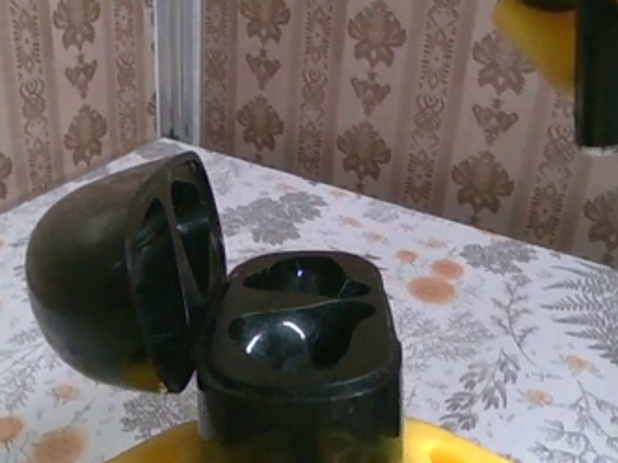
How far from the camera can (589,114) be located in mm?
86

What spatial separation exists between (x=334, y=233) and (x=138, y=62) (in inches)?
13.69

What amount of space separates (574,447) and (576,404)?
44 mm

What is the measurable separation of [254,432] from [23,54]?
732 millimetres

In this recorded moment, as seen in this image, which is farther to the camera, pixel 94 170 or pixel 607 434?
pixel 94 170

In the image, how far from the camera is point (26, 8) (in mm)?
696

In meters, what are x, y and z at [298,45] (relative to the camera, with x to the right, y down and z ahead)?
(-0.012, -0.214, 0.826)

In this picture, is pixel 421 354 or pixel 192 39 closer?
pixel 421 354

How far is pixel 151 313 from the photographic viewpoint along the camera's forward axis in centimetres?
6.8

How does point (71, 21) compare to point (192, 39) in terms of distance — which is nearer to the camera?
point (71, 21)

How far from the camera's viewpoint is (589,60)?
0.083 metres

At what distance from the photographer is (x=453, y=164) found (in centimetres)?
79.2

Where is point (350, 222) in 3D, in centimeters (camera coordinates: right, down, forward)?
(4.1, -1.0, 72.8)

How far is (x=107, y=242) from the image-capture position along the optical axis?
6.6 centimetres

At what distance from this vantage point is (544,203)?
2.492 ft

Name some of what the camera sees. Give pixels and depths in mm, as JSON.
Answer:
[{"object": "charging case", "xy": [293, 385], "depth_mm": 63}]

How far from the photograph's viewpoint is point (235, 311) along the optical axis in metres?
0.077

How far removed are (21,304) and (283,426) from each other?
21.88 inches
